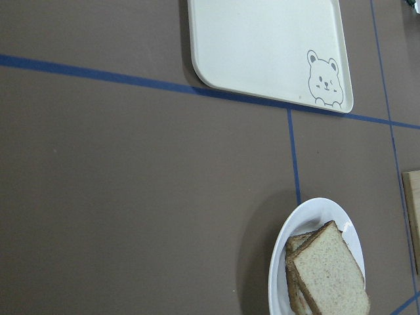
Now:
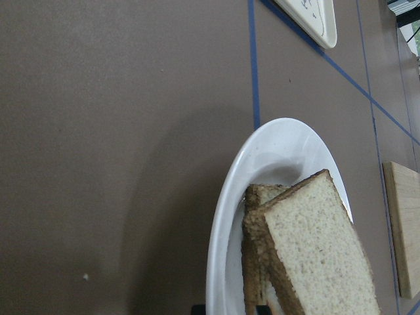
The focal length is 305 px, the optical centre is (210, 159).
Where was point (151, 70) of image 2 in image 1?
[245, 193]
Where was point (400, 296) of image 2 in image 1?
[417, 274]
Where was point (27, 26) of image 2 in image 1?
[203, 200]
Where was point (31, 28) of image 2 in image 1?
[204, 200]
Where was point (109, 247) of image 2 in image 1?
[239, 278]
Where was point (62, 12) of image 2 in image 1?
[212, 186]
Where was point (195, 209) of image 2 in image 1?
[270, 253]
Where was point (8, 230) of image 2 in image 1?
[210, 279]
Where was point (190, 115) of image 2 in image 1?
[263, 207]
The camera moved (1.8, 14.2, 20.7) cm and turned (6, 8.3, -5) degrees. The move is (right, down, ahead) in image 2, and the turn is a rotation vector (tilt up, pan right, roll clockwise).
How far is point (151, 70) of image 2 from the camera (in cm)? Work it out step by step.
In image 1: (245, 193)
Lens distortion: small
Without the rotation = (245, 193) rotated by (-6, -8.3, 5) degrees = (196, 227)
Disparity in y = 227 - 70 = 157 px
Pixels from centre = 227 - 159 = 68 px
Depth = (focal length · move down - pixels from centre · move ahead) / disparity = (305 · 14.2 - 68 · 20.7) / 157 = (4331 - 1407.6) / 157 = 2923.4 / 157 = 18.6 cm
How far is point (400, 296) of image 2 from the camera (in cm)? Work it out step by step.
In image 1: (417, 274)
Lens distortion: small
Without the rotation = (417, 274) rotated by (-6, -8.3, 5) degrees = (354, 316)
Disparity in x = 354 - 400 = -46 px
Pixels from centre = 354 - 210 = 144 px
Depth = (focal length · move right - pixels from centre · move ahead) / disparity = (305 · 1.8 - 144 · 20.7) / (-46) = (549 - 2980.8) / (-46) = -2431.8 / (-46) = 52.9 cm
